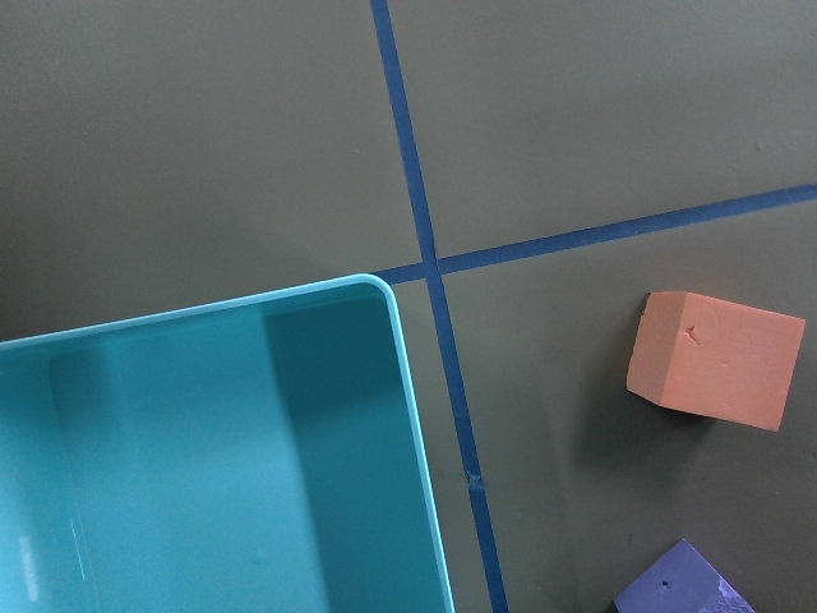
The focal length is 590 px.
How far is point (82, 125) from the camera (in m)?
0.37
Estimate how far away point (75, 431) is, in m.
0.37
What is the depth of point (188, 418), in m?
0.37
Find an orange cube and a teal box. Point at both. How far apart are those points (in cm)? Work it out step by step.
Orange cube: at (710, 356), depth ≈ 30.4 cm
Teal box: at (208, 459), depth ≈ 37.2 cm
Gap in the image plane ≈ 28.8 cm
Depth gap = 37.2 - 30.4 = 6.8 cm
Straight-line distance = √(gap in the image plane² + depth gap²) = √(28.8² + 6.8²) = 29.6 cm
